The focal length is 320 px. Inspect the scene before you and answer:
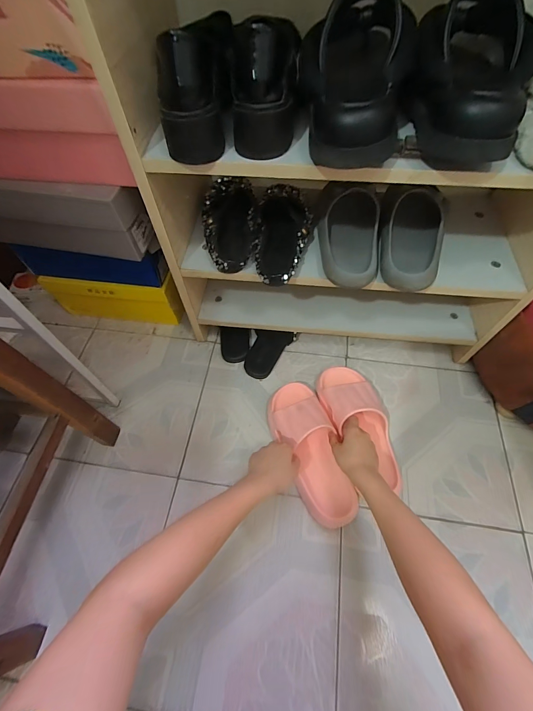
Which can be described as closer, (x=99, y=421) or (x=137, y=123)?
(x=137, y=123)

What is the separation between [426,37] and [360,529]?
669 millimetres

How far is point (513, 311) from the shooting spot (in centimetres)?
53.9

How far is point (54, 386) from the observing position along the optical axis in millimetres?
450

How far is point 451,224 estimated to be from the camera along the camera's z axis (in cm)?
62.7

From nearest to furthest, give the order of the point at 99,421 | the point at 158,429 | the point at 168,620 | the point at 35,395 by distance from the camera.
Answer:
the point at 35,395 → the point at 168,620 → the point at 99,421 → the point at 158,429

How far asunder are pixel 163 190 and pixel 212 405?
0.406 metres

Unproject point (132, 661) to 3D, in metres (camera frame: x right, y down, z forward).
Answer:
(-0.099, 0.226, 0.234)

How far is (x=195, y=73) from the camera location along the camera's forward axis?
32.1 centimetres

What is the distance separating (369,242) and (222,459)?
0.471m

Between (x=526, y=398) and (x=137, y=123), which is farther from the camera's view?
(x=526, y=398)

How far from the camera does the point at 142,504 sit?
57.3 cm

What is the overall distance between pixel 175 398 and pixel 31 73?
20.70 inches

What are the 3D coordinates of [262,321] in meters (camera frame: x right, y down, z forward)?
(-0.009, -0.072, 0.680)

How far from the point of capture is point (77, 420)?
1.665 feet

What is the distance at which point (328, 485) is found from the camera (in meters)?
0.559

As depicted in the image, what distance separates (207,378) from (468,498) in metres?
0.550

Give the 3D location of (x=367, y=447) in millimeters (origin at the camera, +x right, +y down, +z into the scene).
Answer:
(158, 145, 499)

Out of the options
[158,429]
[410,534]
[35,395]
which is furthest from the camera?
[158,429]

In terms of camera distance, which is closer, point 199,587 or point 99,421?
point 199,587

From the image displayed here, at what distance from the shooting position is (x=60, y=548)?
0.542 metres

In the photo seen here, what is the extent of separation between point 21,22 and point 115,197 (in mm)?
178

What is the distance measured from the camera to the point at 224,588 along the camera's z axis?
0.511 m
